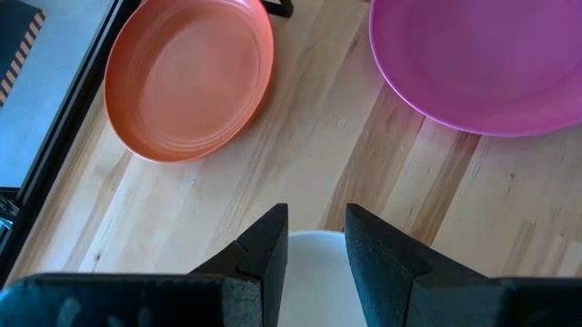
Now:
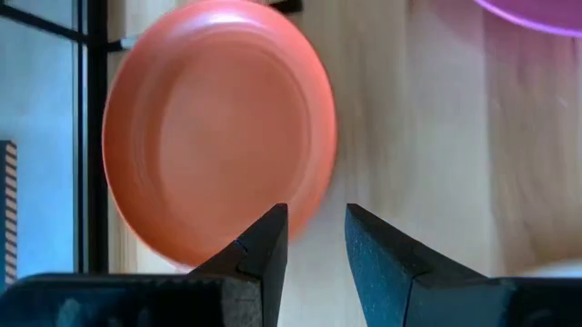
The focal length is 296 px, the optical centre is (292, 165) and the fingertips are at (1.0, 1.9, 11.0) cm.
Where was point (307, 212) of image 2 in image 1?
[216, 147]
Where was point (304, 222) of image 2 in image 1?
[209, 154]
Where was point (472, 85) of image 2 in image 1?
[360, 116]
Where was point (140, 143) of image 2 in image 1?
[138, 60]
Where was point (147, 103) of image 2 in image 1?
[155, 33]
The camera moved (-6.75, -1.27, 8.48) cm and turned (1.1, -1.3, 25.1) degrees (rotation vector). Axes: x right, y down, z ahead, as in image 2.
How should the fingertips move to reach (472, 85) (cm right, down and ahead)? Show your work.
Match in image 1: (360, 116)
Lens distortion: small
Without the rotation = (360, 116) rotated by (-1.1, 1.3, -25.1) degrees = (341, 96)
Parallax in x = 341 − 472 = -131 px
Pixels from centre = 341 − 292 = 49 px
Depth = (focal length × move right − pixels from centre × move ahead) ÷ parallax = (296 × (-6.75) − 49 × 8.48) ÷ (-131) = (-1998 − 415.52) ÷ (-131) = -2413.52 ÷ (-131) = 18.4 cm
Right of the camera ≈ 11.3 cm
Down from the camera ≈ -5.1 cm
From the fingertips = (right, down, depth) − fingertips = (11.3, -5.1, 18.4) − (1.0, 1.9, 11.0) = (10.3, -7.0, 7.4) cm
Between the fingers? no
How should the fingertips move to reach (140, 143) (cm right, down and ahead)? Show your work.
Match in image 1: (138, 60)
Lens distortion: small, but there's too little parallax to triangulate reliably
Estimated depth ≈ 25.2 cm
Right of the camera ≈ -13.1 cm
Down from the camera ≈ -2.0 cm
From the fingertips = (right, down, depth) − fingertips = (-13.1, -2.0, 25.2) − (1.0, 1.9, 11.0) = (-14.1, -3.9, 14.2) cm
Between the fingers? no
